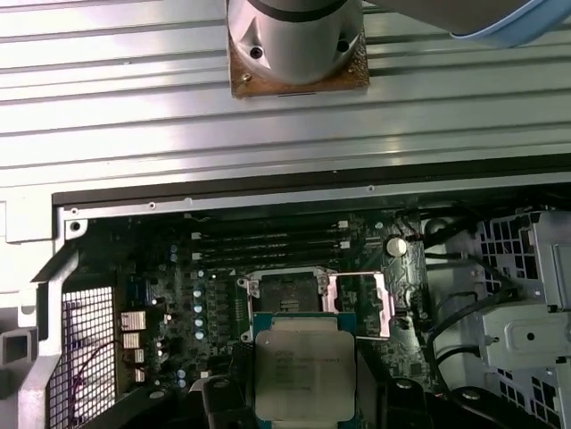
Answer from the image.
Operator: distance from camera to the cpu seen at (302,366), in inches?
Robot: 5.9 in
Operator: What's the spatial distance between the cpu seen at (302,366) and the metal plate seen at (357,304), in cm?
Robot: 22.2 cm
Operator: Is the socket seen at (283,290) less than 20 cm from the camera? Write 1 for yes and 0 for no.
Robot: 0
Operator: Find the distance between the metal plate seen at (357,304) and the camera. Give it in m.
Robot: 0.360 m
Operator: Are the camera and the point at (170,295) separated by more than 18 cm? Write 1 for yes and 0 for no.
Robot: 1
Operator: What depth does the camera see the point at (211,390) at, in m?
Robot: 0.105 m
